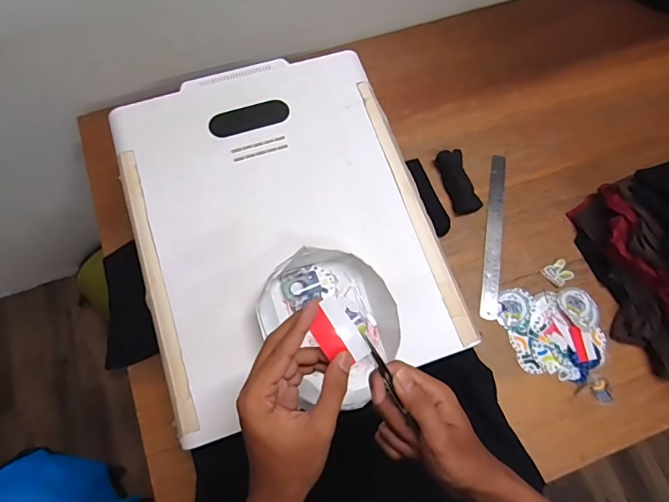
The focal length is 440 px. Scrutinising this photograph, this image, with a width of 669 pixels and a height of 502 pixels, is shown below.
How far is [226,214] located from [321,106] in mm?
226

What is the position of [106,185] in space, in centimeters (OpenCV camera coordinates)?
(-41.8, -11.9, 80.3)

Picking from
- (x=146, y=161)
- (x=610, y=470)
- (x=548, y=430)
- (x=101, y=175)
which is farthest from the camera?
(x=610, y=470)

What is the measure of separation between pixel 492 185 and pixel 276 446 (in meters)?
0.668

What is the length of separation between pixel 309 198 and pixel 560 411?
53.3cm

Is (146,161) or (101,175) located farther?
(101,175)

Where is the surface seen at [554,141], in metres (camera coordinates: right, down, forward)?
(0.436, -0.218, 0.869)

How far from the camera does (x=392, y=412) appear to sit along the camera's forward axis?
0.389 m

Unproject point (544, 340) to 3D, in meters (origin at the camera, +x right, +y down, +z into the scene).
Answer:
(0.354, 0.150, 0.738)

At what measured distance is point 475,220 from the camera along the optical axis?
809mm

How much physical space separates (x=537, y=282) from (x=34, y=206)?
1.632 meters

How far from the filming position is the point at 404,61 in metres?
0.966

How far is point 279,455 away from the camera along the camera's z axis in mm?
335

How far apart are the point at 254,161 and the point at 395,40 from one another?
0.568 m

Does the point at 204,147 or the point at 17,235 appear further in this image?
the point at 17,235

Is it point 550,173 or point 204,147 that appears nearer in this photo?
point 204,147

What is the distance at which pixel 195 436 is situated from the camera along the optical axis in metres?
0.532

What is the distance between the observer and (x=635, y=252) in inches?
28.03

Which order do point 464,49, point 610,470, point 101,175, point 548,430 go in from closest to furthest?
point 548,430 < point 101,175 < point 464,49 < point 610,470

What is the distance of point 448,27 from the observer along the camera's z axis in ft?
3.339

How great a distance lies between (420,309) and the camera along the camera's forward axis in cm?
59.3

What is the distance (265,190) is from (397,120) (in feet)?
1.266

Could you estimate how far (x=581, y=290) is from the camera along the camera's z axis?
2.496 ft
